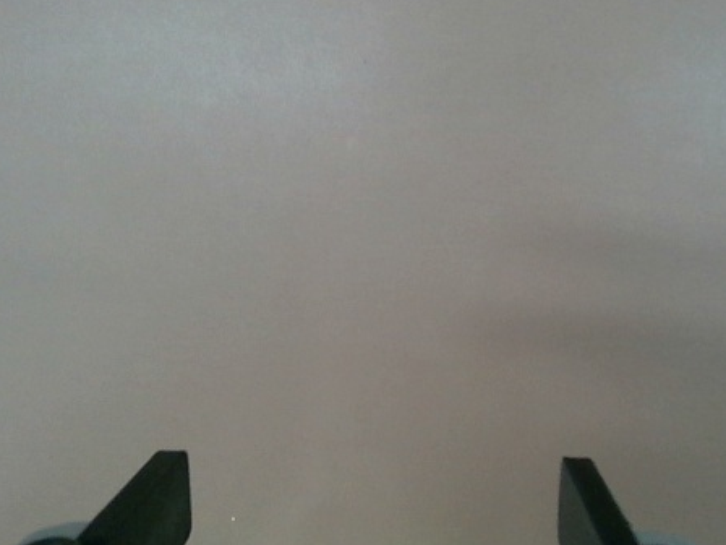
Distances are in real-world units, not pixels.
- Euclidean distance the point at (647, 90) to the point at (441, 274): 26.8 cm
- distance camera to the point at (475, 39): 58.5 cm
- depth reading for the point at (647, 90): 57.7 cm
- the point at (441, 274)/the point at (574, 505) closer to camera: the point at (574, 505)
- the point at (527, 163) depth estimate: 60.3 cm
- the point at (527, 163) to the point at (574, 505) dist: 50.8 cm
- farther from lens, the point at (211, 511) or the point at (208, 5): the point at (211, 511)
